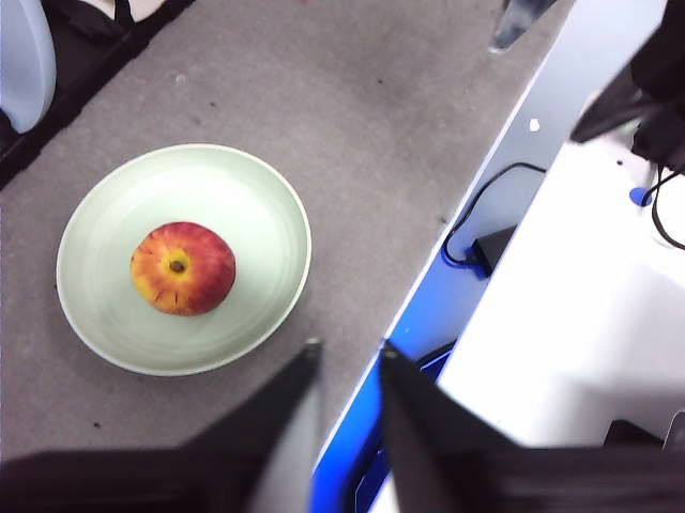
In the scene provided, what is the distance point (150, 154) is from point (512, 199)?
3.313 feet

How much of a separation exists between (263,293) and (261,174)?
0.102 m

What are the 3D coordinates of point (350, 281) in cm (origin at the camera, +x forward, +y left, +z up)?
(40.5, 0.0, -2.0)

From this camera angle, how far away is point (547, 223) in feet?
1.367

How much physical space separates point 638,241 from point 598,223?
3.5 cm

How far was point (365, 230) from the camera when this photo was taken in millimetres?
422

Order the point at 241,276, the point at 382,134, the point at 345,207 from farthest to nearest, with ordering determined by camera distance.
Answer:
the point at 382,134 → the point at 345,207 → the point at 241,276

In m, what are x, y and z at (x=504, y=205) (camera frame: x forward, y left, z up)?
(1.233, -0.391, 0.131)

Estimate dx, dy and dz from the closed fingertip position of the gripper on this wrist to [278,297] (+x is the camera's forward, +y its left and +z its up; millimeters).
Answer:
(256, 57, -6)

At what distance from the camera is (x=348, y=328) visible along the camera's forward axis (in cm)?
39.0

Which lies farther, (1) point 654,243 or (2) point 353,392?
(1) point 654,243

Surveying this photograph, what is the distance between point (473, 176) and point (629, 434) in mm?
239

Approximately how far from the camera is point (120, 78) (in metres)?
0.479

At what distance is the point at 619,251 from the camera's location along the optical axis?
410mm

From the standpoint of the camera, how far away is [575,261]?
407 millimetres

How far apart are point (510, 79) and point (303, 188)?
234 mm

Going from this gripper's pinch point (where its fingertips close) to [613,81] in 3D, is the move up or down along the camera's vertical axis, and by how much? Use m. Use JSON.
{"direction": "up", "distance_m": 0.110}

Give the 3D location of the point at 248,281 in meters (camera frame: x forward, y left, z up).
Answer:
(0.399, 0.083, -0.020)

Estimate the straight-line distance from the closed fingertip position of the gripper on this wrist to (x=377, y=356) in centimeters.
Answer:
25.1

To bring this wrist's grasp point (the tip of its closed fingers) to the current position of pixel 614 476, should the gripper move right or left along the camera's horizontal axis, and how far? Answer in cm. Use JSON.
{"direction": "right", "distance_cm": 2.9}

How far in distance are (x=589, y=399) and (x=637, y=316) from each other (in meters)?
0.081

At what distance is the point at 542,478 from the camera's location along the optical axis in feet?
0.174

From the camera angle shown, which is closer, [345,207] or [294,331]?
[294,331]

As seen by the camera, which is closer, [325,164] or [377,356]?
[377,356]

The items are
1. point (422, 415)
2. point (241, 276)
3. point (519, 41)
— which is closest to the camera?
point (422, 415)

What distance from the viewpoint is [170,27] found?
1.649 feet

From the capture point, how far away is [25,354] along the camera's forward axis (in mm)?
388
